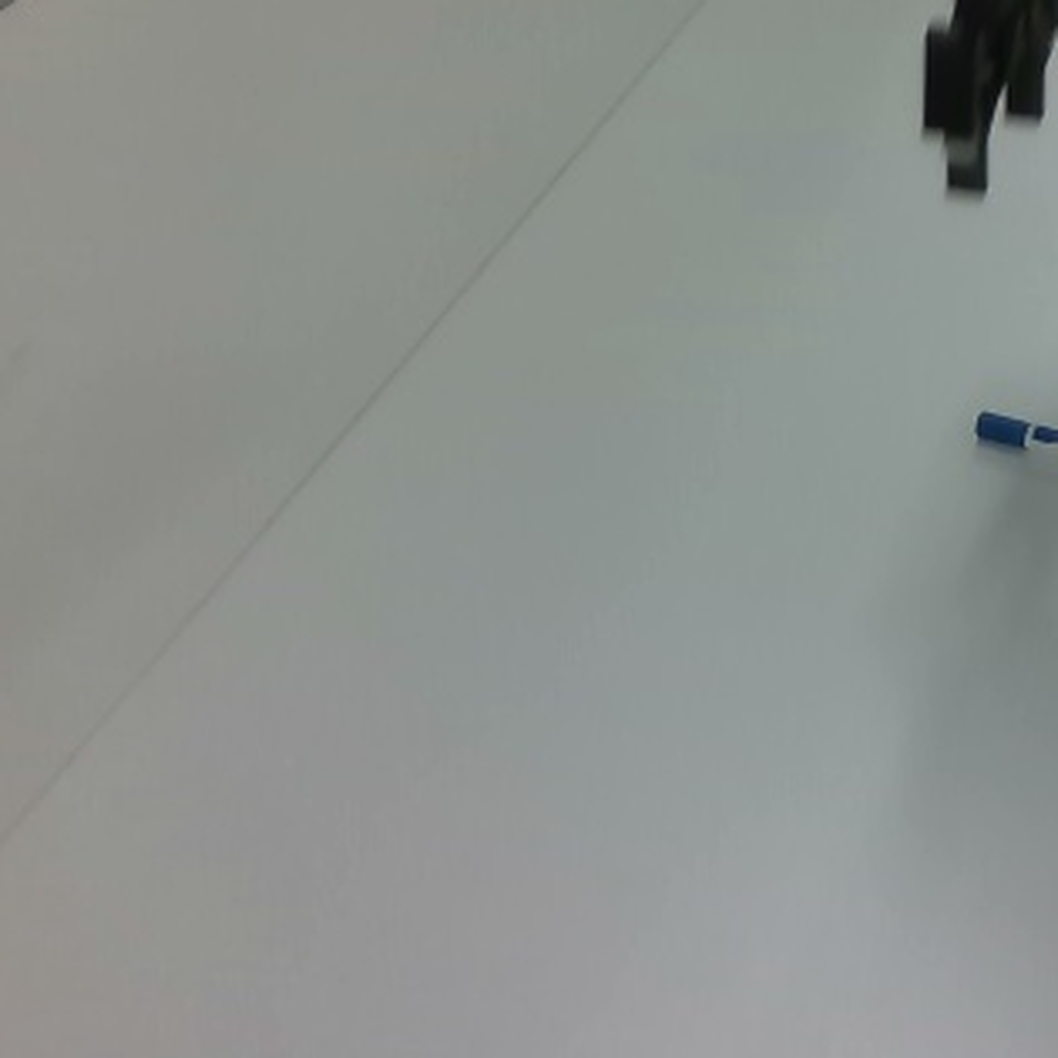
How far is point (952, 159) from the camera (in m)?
1.064
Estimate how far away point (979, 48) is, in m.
1.013
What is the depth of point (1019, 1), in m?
1.058
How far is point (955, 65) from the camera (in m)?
1.027
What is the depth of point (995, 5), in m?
1.028
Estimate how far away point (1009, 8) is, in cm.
104.5
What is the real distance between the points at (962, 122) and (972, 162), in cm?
3.4
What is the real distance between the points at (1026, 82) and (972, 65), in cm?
13.0
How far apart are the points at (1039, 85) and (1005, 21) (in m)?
0.094
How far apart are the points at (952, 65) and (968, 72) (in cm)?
1.5
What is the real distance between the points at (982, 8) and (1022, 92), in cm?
11.7
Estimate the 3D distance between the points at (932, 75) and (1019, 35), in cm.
5.7
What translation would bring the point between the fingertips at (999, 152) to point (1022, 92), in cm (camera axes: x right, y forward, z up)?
1.7, 2.3, 3.7
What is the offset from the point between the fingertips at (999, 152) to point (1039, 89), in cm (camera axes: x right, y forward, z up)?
2.5, 1.7, 3.8
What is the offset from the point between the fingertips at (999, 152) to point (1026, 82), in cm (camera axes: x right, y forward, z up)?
1.8, 1.9, 4.2
